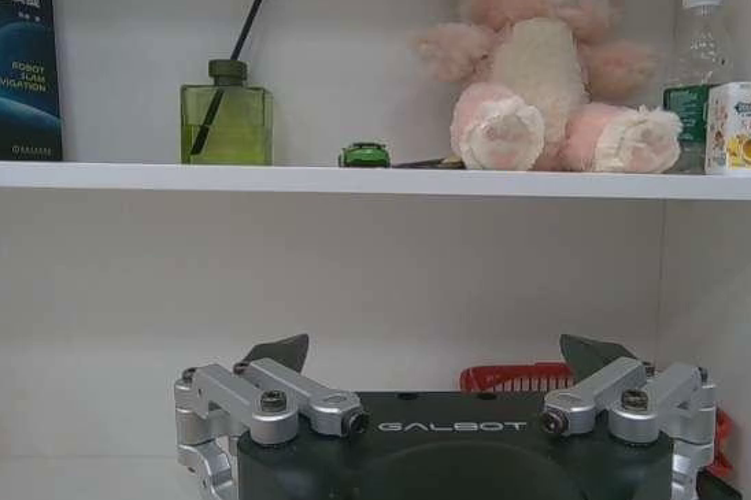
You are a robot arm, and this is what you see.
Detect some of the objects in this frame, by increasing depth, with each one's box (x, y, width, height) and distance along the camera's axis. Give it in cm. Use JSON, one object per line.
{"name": "green toy car", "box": [338, 142, 53, 25], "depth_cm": 45.3}
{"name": "green glass diffuser bottle", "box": [181, 60, 92, 106], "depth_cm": 57.8}
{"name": "red plastic basket", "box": [460, 362, 272, 116], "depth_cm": 64.3}

